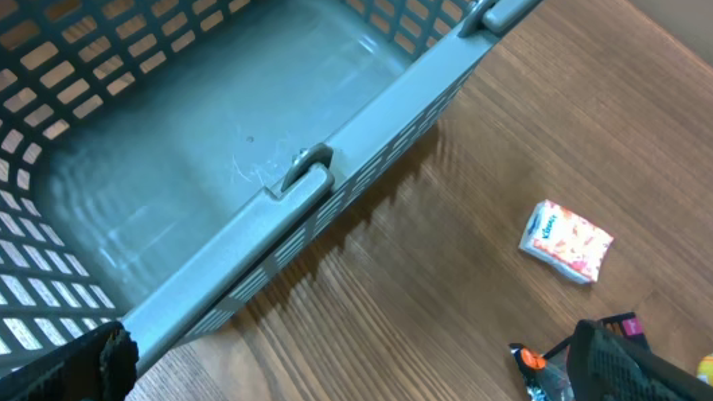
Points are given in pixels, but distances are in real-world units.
How far is pixel [662, 221] from pixel [377, 123]? Round it.
17 in

How far is pixel [580, 252] from pixel [193, 269]? Round it.
15 in

How far is pixel [279, 276] from pixel [349, 294]? Round it.
3 in

Which one is deeper in the image, pixel [377, 123] or pixel [223, 248]?
pixel [377, 123]

What's the distance from my viewpoint to pixel [662, 221]? Round it.
18 in

Which is the more distant of pixel [580, 252] and pixel [193, 269]?
pixel [580, 252]

Are the camera and pixel [279, 276] more than 7 in apart?
yes

Give me the range from the camera to pixel [349, 294]. Round it.
16 in

